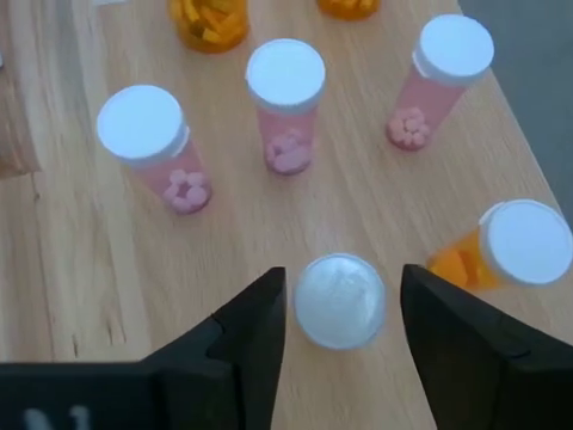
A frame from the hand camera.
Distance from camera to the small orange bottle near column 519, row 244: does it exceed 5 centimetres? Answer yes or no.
Yes
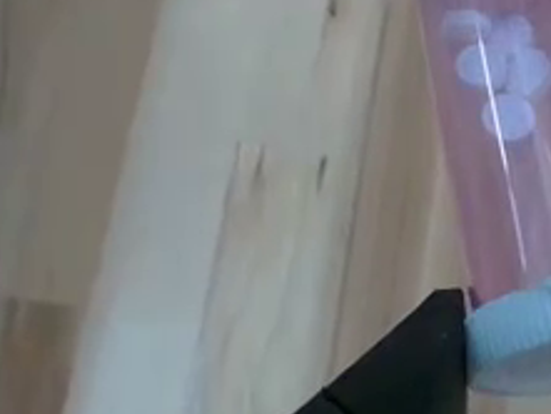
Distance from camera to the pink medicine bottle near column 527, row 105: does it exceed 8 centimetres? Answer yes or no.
Yes
